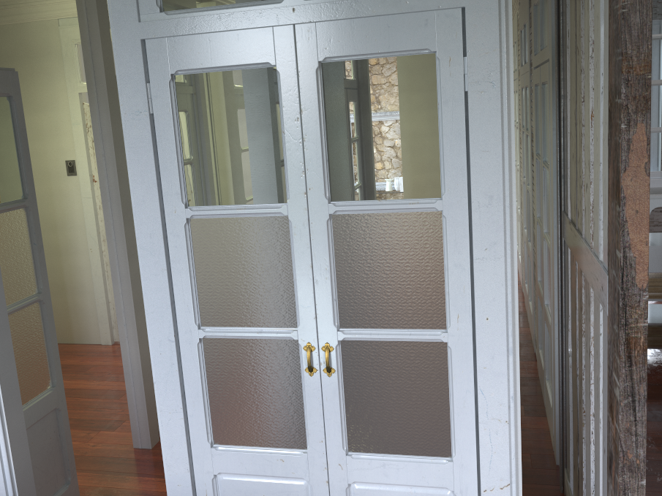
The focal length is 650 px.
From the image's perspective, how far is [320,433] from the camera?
2.28m

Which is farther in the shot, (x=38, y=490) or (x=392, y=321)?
(x=38, y=490)

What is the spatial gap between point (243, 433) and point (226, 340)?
35 centimetres

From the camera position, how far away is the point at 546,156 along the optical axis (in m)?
3.59

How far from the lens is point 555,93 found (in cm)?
301

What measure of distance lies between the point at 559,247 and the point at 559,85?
723 mm

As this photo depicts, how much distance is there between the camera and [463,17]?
1.89 meters

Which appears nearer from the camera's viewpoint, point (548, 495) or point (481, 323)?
point (481, 323)

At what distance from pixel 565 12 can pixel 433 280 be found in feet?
4.49

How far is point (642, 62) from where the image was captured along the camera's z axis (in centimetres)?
154

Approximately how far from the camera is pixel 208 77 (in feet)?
6.88

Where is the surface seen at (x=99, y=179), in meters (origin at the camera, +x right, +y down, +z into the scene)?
(-1.28, -0.38, 3.59)

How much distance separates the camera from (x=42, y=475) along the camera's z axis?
2.99 meters

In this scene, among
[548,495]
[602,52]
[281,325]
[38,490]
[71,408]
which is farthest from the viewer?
[71,408]

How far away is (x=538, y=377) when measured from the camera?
4.49 meters

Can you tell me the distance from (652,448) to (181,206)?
2.86m

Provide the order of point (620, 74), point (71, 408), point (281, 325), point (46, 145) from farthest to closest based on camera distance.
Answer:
point (46, 145)
point (71, 408)
point (281, 325)
point (620, 74)

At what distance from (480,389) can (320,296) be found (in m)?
0.59

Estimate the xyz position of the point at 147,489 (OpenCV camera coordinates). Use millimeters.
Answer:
(-970, 1273, 3491)

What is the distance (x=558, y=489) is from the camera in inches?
127

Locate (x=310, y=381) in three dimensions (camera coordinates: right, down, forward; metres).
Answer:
(-0.07, 0.46, 2.24)

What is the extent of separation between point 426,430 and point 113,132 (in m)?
2.35

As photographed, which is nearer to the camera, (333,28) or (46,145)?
(333,28)
